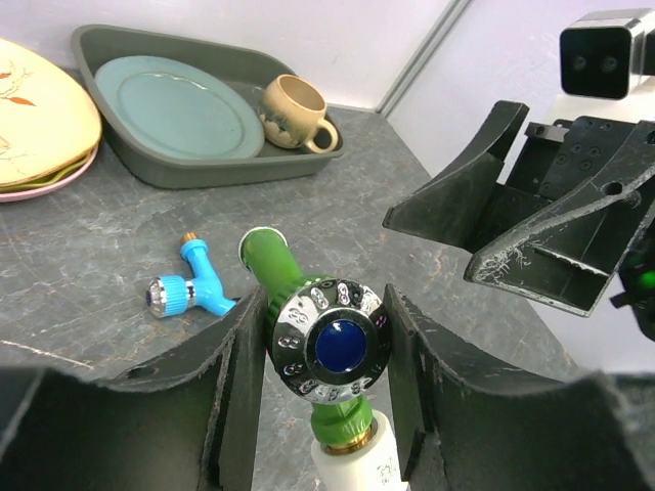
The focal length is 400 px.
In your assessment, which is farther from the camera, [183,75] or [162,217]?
[183,75]

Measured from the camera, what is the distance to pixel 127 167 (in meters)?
0.46

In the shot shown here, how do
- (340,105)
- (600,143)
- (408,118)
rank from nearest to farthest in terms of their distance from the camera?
1. (600,143)
2. (340,105)
3. (408,118)

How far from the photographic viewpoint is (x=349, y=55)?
801 mm

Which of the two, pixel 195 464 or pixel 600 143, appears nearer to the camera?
pixel 195 464

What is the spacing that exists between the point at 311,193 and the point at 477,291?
0.33 metres

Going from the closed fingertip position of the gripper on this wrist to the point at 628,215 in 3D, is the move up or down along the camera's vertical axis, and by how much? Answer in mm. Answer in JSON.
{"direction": "up", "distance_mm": 34}

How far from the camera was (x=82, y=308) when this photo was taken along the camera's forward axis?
350 millimetres

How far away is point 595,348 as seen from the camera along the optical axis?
28.54 inches

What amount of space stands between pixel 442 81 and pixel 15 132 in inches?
30.47

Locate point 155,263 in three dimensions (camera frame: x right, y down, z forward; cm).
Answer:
(-18.4, 1.7, 41.2)

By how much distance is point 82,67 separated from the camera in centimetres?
44.2

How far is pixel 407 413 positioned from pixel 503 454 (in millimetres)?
52

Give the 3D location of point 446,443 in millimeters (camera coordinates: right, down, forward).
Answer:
(20, 35, 70)

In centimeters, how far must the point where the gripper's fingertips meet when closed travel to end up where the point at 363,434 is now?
6.6

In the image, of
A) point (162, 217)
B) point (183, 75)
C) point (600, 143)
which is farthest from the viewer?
point (183, 75)

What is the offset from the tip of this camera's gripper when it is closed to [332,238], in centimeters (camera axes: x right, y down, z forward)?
(0.0, -3.0, 42.9)

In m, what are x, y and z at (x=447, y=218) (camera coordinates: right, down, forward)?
(0.072, -0.018, 0.254)

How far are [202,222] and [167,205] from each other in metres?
0.04

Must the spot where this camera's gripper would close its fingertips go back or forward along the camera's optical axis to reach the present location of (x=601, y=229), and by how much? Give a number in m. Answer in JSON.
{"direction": "forward", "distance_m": 0.054}

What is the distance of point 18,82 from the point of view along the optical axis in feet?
1.38

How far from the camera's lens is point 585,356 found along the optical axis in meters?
0.74

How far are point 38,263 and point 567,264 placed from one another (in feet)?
1.35

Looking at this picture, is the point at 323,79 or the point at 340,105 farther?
the point at 340,105

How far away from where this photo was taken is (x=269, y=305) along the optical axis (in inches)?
5.32

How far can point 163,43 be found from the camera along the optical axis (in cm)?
56.8

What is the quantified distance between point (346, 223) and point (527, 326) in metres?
0.37
